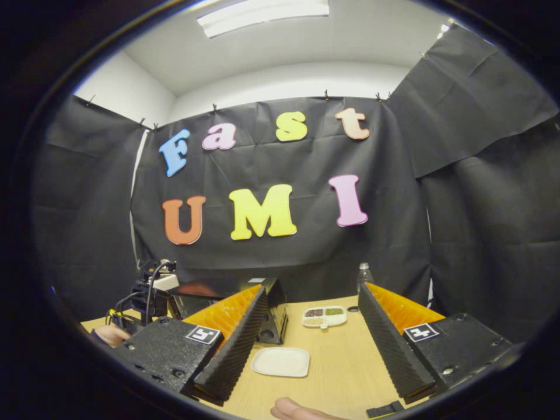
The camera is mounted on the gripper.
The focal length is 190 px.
depth reading for the spot at pixel x=271, y=315	40 cm
the spot at pixel x=377, y=242 observed depth	82 cm
range to the spot at pixel x=205, y=132	107 cm
the spot at pixel x=304, y=103 camera range	104 cm
range to the spot at pixel x=293, y=182	96 cm
camera depth of the spot at pixel x=297, y=157	97 cm
